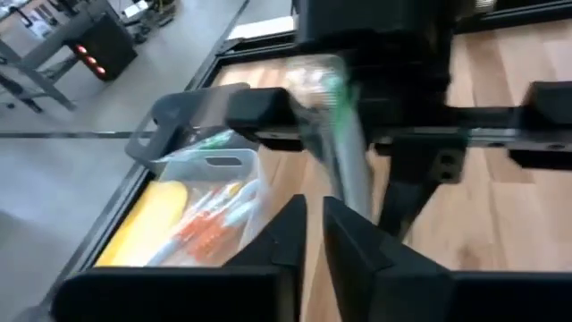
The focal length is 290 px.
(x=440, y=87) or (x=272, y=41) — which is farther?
(x=272, y=41)

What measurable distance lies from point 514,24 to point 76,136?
10.450ft

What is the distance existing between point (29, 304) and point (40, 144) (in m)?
1.82

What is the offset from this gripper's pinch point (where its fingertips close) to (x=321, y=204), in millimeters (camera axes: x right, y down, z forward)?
(33, 33, 266)

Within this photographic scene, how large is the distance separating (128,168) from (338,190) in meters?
2.27

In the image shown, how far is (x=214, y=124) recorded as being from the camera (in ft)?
1.79

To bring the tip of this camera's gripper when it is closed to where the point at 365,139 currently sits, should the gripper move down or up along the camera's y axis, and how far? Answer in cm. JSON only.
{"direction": "up", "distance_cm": 3.2}

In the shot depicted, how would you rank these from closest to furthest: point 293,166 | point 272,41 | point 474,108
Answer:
point 474,108 → point 293,166 → point 272,41

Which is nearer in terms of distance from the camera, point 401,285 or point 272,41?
point 401,285

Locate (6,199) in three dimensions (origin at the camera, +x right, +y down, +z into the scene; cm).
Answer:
(-230.0, 28.7, 234.2)

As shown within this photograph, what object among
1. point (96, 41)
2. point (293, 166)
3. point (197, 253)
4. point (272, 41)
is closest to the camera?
point (197, 253)

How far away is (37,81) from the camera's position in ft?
9.33

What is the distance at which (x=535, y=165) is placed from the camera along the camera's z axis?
0.466 feet

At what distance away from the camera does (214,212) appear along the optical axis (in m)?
0.36

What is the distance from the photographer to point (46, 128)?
2.89 m

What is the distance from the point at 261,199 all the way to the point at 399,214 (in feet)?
0.89

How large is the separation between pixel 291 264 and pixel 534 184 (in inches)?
14.12

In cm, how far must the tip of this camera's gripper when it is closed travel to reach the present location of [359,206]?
4.1

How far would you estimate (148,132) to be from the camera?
1.633ft

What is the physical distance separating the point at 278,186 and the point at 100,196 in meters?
2.04

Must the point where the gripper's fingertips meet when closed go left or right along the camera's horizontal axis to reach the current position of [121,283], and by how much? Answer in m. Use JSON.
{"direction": "left", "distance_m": 0.030}

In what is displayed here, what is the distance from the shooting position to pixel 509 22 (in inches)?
18.43

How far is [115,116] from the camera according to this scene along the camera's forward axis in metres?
2.61

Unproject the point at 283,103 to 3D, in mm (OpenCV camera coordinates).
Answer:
(-3, -34, 165)

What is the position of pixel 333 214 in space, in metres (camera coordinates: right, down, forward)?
(0.014, 0.015, 0.088)

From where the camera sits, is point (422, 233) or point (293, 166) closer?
point (422, 233)

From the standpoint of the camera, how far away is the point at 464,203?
1.039 ft
